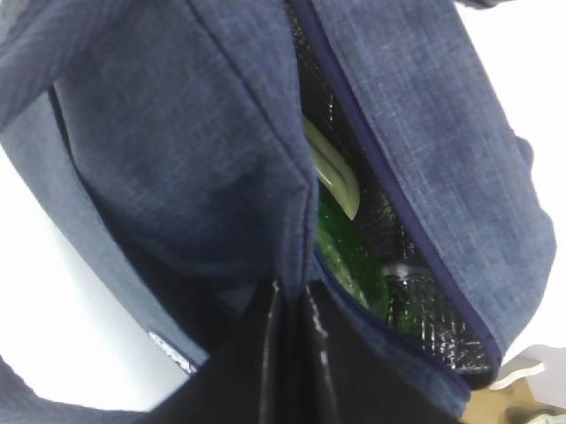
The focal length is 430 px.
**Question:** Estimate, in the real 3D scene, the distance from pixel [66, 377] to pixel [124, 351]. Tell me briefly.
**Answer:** ~1.1 in

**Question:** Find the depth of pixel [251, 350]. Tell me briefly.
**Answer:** It's 3.2 in away.

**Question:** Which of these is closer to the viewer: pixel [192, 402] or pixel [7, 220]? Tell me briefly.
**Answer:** That would be pixel [192, 402].

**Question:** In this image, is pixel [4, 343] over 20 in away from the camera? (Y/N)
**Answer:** N

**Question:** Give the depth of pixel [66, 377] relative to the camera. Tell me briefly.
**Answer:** I'd say 8.4 in.

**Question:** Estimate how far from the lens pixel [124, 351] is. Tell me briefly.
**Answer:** I'd say 8.9 in.

